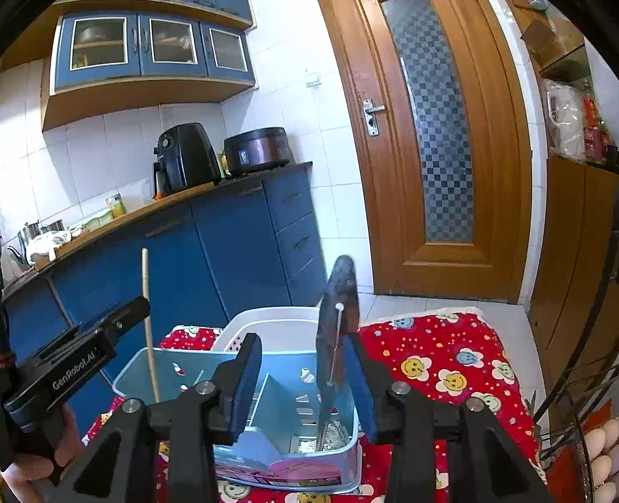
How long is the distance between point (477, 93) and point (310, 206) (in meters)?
1.057

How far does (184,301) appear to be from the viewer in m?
0.700

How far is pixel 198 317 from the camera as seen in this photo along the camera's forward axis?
745 mm

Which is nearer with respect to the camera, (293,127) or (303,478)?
(303,478)

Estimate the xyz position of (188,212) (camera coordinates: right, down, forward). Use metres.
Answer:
(-0.361, -0.125, 0.710)

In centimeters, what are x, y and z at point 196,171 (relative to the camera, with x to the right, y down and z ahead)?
(-43.5, -32.1, 90.3)

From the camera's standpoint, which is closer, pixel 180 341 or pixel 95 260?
pixel 180 341

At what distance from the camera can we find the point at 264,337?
331mm

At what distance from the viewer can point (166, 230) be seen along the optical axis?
0.643m

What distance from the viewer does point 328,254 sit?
59.63 inches

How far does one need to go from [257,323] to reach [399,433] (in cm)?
28.8

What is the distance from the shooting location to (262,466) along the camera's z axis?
0.132 meters

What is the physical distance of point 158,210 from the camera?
61.0 centimetres

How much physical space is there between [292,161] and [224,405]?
4.498 ft

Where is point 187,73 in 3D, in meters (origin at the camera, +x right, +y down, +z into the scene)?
(-0.517, -0.798, 0.834)

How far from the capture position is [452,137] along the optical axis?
0.954 m

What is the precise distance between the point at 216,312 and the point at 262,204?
0.466 meters

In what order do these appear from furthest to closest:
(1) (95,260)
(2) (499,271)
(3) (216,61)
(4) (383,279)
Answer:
1. (4) (383,279)
2. (2) (499,271)
3. (3) (216,61)
4. (1) (95,260)

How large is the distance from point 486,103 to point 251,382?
130.4 centimetres

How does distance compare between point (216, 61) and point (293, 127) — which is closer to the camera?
point (216, 61)

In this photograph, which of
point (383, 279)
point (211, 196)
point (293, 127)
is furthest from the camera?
point (383, 279)

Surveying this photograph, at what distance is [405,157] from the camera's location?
1086 millimetres

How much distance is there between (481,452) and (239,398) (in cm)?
7.6
